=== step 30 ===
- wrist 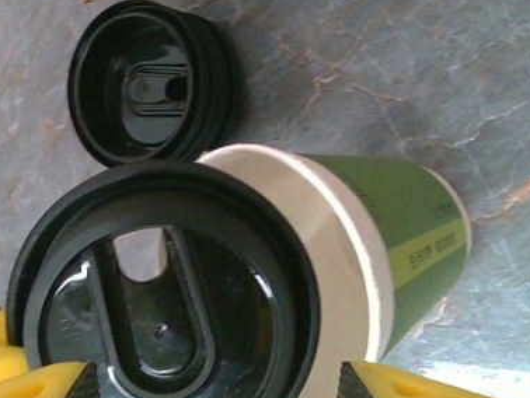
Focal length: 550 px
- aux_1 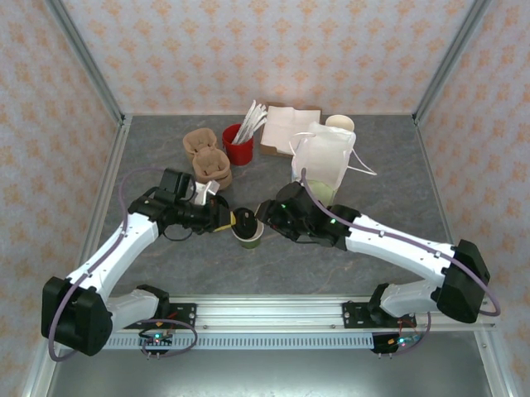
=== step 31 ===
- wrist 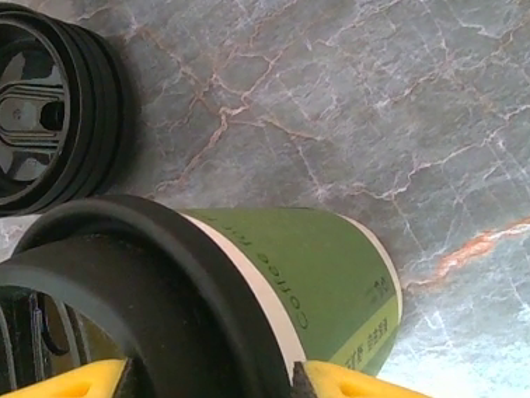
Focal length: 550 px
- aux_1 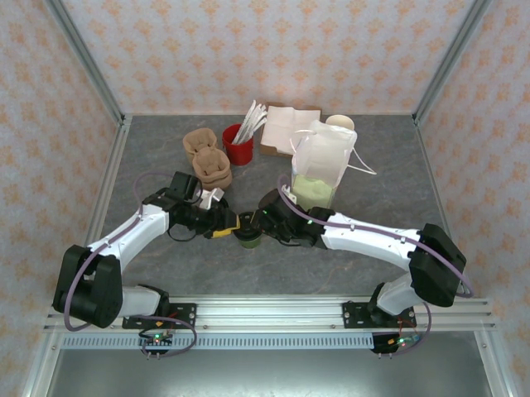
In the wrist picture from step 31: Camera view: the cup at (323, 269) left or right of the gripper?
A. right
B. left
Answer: A
